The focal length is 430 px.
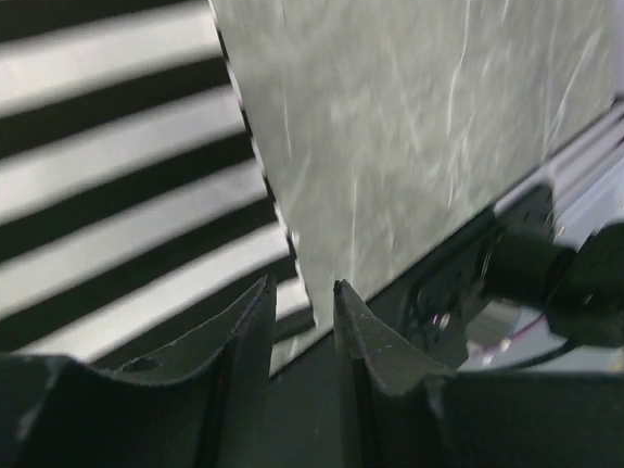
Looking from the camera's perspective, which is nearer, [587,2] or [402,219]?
[402,219]

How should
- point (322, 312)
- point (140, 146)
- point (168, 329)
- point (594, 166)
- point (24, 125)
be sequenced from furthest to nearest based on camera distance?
point (594, 166), point (322, 312), point (168, 329), point (140, 146), point (24, 125)

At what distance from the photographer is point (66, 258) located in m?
0.19

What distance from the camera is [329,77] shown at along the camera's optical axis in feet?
0.81

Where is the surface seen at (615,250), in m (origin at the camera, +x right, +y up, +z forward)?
(0.201, -0.011, 0.274)

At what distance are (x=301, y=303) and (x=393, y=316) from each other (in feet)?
0.29

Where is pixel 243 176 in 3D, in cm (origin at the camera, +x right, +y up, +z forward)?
(-3.7, 3.1, 23.0)

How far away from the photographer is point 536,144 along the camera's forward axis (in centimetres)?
39.1

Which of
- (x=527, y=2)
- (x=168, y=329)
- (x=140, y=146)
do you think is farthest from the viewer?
(x=527, y=2)

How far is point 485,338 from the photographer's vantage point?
1.315 ft

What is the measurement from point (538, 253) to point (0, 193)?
1.120ft

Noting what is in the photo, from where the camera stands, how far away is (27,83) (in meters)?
0.17

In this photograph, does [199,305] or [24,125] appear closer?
[24,125]

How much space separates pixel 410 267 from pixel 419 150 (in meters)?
0.09

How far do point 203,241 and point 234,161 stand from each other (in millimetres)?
45

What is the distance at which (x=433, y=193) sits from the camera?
321 millimetres

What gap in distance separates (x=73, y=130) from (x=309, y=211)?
131 mm

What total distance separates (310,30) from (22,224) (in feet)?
0.56

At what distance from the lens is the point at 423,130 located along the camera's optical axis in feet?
0.99

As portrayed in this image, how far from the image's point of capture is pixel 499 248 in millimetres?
352

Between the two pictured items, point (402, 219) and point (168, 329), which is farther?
point (402, 219)

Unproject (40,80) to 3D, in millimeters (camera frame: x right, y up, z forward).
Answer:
(-109, 61, 171)

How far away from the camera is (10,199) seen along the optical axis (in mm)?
174
